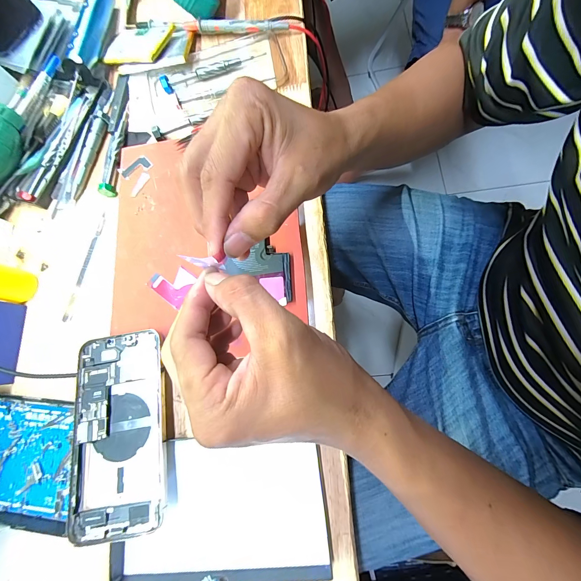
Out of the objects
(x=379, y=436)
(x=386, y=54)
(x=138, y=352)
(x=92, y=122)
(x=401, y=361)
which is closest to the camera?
(x=379, y=436)

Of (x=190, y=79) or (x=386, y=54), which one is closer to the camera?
(x=190, y=79)

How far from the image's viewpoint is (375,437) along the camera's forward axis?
0.14 meters

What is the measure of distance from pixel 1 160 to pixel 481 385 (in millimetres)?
615

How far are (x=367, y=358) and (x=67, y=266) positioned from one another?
85.6 centimetres

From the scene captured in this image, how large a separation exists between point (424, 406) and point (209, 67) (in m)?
0.48

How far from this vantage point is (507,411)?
34.9cm

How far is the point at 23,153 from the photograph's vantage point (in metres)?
0.33

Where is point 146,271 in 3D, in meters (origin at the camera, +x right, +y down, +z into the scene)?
(-0.145, -0.019, 0.288)

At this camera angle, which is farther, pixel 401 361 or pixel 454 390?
pixel 401 361

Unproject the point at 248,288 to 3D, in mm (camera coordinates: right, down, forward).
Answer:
(-20, -1, 135)

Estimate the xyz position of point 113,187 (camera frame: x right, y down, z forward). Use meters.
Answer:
(-0.198, -0.115, 0.320)

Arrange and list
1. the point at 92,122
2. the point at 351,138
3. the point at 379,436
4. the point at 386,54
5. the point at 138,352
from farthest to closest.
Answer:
the point at 386,54 > the point at 92,122 > the point at 138,352 > the point at 351,138 > the point at 379,436

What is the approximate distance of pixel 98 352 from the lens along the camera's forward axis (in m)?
0.26

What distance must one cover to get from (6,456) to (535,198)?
1.43m

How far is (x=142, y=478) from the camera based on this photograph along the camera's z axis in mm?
232

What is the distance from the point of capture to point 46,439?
262mm

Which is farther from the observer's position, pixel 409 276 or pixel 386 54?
pixel 386 54

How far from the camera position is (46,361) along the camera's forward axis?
11.22 inches

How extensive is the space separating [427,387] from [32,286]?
479mm

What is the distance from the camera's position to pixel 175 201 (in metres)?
0.31

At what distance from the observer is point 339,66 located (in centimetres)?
50.5

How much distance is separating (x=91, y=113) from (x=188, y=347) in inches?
14.41
